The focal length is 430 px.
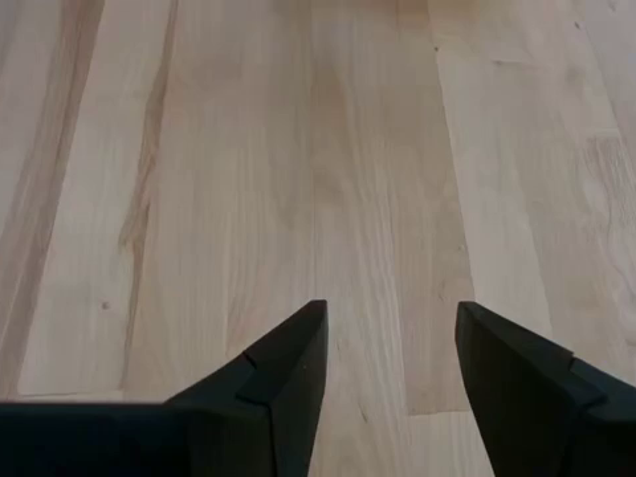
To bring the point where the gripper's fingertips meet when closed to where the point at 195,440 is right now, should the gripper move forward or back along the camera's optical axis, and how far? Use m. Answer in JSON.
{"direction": "back", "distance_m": 0.070}

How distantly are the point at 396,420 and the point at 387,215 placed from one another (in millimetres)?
118

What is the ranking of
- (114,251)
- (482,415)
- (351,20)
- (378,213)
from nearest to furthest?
(482,415) < (114,251) < (378,213) < (351,20)

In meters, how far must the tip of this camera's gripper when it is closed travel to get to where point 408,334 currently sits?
0.14

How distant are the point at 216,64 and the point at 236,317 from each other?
173 mm

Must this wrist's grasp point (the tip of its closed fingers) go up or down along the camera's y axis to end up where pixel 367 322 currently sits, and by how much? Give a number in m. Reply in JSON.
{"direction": "down", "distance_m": 0.027}

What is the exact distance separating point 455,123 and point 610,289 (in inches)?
5.88

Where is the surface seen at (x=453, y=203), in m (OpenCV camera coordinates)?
(0.088, -0.023, 0.271)

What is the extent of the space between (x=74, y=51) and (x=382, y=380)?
280 millimetres

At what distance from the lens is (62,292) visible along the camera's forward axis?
0.752 feet

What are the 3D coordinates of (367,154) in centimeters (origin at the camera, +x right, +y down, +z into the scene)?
(3.3, -5.5, 27.9)

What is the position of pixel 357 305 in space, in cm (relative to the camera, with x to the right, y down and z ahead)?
(2.2, 3.7, 24.0)

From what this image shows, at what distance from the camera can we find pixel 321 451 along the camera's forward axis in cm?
21.0

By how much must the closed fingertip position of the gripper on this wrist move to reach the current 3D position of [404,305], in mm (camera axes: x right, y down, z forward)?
(30, 19, 134)

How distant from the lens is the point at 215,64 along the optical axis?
295mm

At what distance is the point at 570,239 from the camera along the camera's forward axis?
0.882 ft

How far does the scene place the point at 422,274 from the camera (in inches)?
9.84

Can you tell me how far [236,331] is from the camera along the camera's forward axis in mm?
229

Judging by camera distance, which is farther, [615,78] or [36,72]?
[615,78]

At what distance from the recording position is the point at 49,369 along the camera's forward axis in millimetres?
215

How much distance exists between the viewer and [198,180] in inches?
10.25

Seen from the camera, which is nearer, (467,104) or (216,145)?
(216,145)

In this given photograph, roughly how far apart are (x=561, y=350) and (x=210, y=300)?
0.625 feet

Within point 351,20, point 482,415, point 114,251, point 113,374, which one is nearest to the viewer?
point 482,415

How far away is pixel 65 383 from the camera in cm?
21.3

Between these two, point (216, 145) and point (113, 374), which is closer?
point (113, 374)
